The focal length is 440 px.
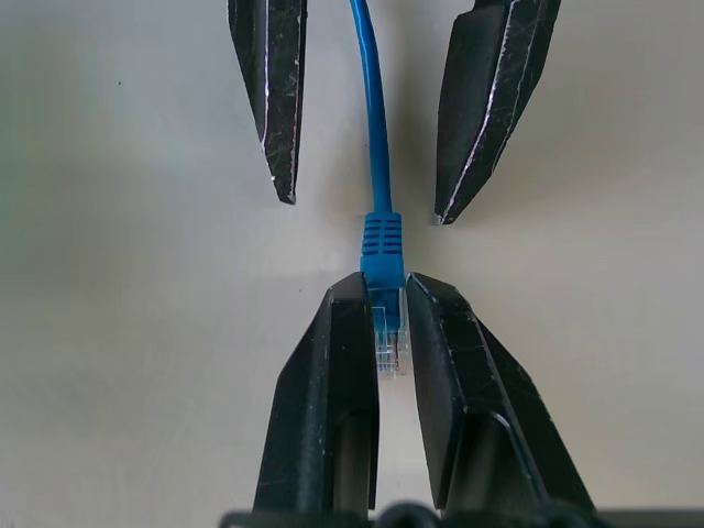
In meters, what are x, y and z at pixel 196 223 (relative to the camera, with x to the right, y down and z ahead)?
(-0.041, -0.011, 0.112)

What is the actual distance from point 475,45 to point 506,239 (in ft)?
0.15

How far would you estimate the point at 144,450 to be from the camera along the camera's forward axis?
3.94 inches

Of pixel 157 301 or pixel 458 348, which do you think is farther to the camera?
pixel 157 301

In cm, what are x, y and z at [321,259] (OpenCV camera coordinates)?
(-0.8, -0.2, 11.1)

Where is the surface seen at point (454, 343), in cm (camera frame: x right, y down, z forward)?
(1.6, 1.3, 7.0)

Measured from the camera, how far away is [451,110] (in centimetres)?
10.1

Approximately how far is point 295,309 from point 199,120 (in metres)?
0.06

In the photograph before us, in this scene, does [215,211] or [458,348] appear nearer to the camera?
[458,348]

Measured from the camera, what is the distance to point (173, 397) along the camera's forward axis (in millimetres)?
102

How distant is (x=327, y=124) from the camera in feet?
0.38

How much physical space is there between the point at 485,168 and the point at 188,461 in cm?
9.5

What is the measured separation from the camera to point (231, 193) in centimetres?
11.3

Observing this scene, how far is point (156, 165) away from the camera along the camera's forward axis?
0.11m

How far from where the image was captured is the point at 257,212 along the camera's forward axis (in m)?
0.11

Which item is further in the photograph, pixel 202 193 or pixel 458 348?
pixel 202 193

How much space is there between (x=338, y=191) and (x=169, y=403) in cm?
6.7

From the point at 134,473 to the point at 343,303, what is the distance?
0.07 metres

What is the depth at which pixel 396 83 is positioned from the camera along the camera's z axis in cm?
11.7

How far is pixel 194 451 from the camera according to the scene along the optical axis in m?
0.10

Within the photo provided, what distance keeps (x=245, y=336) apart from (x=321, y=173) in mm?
46
